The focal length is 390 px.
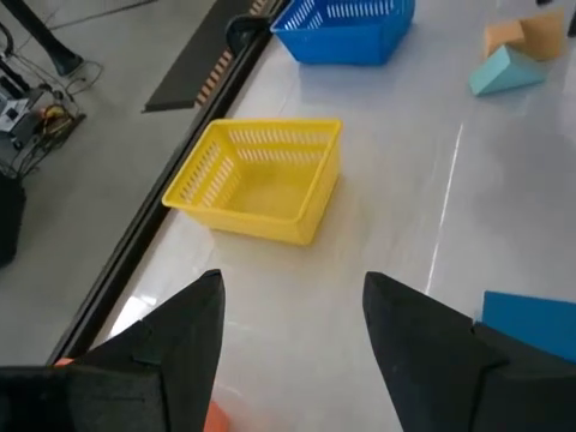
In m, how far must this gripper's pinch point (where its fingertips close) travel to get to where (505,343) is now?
0.054

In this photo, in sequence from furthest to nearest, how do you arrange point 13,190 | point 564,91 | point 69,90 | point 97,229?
point 69,90 > point 13,190 > point 97,229 > point 564,91

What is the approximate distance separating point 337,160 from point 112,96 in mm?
2830

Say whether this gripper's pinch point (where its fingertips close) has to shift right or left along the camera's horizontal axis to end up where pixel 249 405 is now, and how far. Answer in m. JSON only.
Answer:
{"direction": "left", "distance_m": 0.032}

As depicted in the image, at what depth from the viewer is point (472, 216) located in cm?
31.2

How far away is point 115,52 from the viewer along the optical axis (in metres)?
3.171

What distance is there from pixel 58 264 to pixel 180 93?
1227 mm

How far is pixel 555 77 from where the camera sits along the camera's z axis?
36.0cm

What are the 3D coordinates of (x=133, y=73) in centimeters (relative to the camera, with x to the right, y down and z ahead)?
(-115.0, -105.9, 281.5)

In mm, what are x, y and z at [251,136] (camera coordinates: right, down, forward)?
(-39, -82, 401)

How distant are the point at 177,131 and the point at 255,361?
2024 mm

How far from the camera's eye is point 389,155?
37.7cm

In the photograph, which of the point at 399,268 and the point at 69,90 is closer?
the point at 399,268

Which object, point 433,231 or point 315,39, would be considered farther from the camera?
point 315,39

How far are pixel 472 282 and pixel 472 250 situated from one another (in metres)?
0.026

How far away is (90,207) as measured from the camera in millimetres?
2045

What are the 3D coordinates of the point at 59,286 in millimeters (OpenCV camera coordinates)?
(-1085, 333, 1758)

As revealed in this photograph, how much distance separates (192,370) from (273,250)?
28.9cm

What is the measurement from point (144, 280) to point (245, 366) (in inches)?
6.24

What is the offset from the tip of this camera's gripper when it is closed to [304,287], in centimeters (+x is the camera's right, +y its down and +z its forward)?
(1.1, 4.0, 21.8)

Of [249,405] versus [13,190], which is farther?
[13,190]

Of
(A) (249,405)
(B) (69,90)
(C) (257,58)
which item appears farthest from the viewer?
(B) (69,90)

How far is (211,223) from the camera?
1.250 ft

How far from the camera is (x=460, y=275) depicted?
289 mm

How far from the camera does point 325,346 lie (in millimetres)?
293

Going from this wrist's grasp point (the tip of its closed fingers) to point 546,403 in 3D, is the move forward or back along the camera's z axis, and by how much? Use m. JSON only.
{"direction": "back", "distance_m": 0.061}

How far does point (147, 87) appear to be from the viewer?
2604mm
